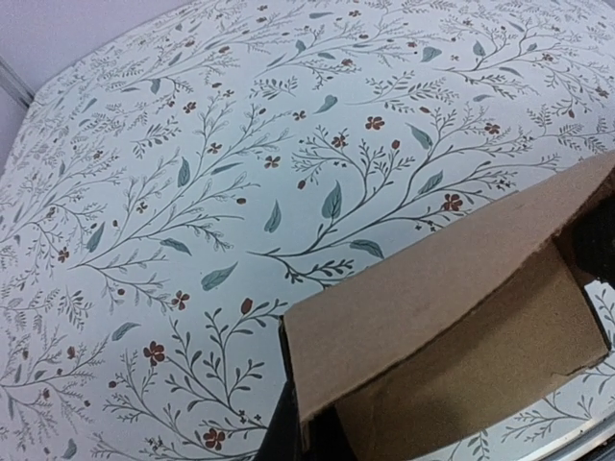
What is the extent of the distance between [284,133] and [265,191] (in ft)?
0.200

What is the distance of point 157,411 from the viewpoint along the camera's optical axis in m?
0.194

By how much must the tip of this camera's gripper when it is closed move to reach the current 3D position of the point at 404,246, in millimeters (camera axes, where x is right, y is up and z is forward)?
(67, 39, 123)

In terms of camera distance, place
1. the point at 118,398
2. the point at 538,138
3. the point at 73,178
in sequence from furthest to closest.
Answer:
1. the point at 73,178
2. the point at 538,138
3. the point at 118,398

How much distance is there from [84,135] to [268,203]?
11.94 inches

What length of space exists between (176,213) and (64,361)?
0.575ft

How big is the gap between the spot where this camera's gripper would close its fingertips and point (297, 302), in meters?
0.121

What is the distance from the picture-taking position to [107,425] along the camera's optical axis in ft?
0.634

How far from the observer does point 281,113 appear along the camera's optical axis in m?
0.291

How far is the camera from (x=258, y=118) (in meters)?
0.294

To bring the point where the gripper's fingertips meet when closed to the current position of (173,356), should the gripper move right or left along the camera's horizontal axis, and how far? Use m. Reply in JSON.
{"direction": "left", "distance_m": 0.095}

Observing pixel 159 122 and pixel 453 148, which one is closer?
pixel 453 148

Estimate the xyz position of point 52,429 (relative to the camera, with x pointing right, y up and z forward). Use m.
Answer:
(-0.229, -0.186, 0.195)

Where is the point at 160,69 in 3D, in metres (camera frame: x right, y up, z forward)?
(-0.194, 0.211, 0.380)

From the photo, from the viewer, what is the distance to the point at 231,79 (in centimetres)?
33.2

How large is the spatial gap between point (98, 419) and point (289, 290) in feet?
0.636

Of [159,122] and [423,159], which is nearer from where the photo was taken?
[423,159]

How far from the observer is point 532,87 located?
0.255m

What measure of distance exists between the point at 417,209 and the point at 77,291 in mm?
304

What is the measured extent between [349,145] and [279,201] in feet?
0.242

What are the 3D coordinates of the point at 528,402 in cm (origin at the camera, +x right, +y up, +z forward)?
(14.1, -11.2, 15.2)

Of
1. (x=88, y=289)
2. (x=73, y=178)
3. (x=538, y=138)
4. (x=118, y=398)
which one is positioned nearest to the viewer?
(x=118, y=398)

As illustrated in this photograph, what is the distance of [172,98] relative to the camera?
0.341 metres

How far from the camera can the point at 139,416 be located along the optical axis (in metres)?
0.194

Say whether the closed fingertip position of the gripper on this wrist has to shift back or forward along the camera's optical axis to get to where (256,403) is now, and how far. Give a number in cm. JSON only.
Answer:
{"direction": "back", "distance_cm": 1.7}

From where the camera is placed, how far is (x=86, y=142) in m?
0.348

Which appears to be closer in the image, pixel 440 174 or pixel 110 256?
pixel 440 174
